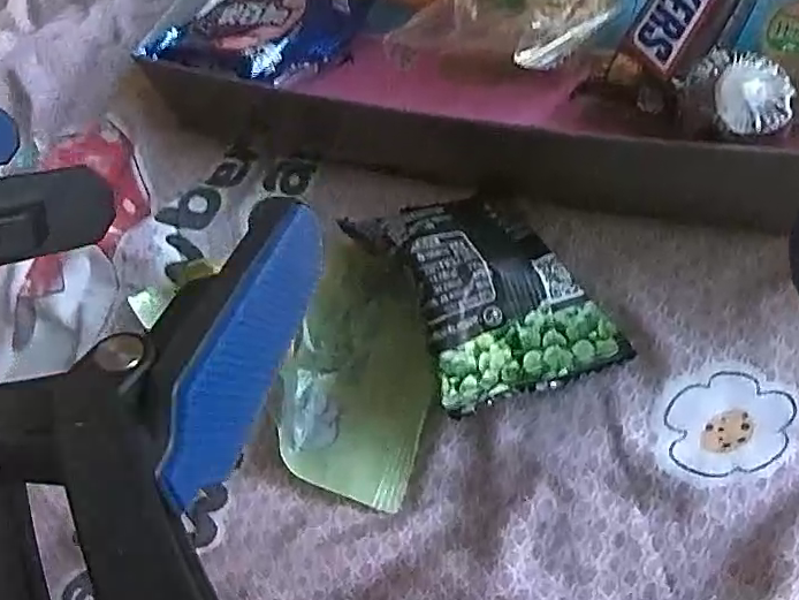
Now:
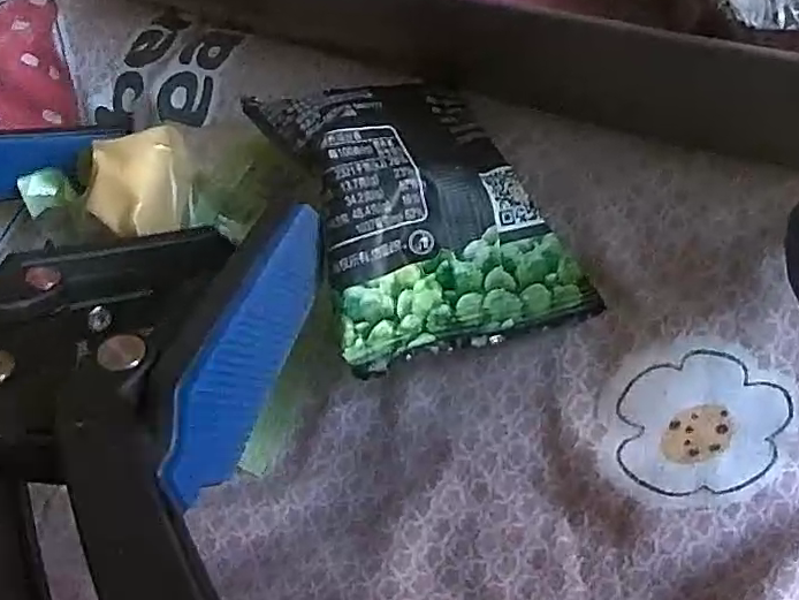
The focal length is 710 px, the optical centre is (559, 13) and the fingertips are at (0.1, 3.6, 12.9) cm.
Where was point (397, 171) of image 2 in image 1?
[470, 265]
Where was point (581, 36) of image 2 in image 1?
[604, 148]
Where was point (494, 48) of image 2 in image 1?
[535, 163]
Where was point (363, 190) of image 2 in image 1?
[446, 281]
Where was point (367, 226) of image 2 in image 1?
[452, 306]
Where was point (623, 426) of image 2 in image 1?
[670, 432]
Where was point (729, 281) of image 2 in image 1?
[737, 320]
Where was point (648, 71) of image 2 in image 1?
[663, 171]
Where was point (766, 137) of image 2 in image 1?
[753, 211]
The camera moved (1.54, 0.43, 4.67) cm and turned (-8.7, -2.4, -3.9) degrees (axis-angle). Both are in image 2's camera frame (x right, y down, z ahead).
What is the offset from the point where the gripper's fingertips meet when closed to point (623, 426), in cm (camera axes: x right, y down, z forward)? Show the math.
Match in image 1: (670, 432)
Lens distortion: too large to triangulate
Depth by eye ~ 11.1 cm
Right of the camera ~ 1.1 cm
Down from the camera ~ 7.4 cm
Offset = (right, down, depth) - fingertips = (1.1, 7.4, 11.1) - (0.1, 3.6, 12.9) = (1.0, 3.8, -1.8) cm
Between the fingers? no
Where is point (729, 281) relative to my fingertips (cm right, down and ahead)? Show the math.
Match in image 1: (737, 320)
Lens distortion: too large to triangulate
Depth by eye ~ 12.7 cm
Right of the camera ~ 3.3 cm
Down from the camera ~ 5.2 cm
Offset = (right, down, depth) - fingertips = (3.3, 5.2, 12.7) - (0.1, 3.6, 12.9) = (3.2, 1.6, -0.2) cm
Between the fingers? maybe
